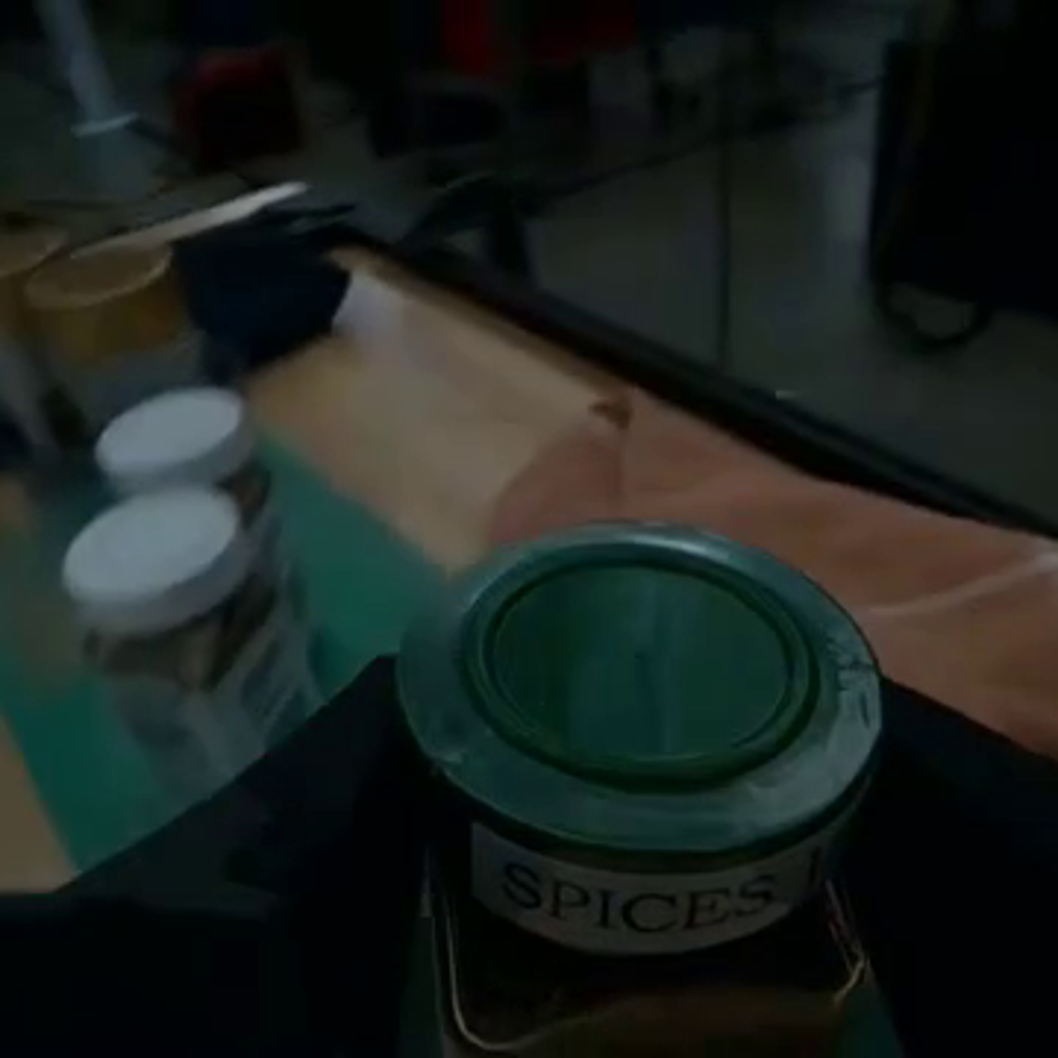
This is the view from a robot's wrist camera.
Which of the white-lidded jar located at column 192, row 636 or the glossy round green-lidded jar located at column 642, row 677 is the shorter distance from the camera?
glossy round green-lidded jar

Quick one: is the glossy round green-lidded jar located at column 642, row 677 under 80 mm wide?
Yes

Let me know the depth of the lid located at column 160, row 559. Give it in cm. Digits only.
24.2

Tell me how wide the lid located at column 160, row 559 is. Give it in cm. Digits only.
4.3

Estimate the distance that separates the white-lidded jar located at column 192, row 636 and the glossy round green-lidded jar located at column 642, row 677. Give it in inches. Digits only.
7.4

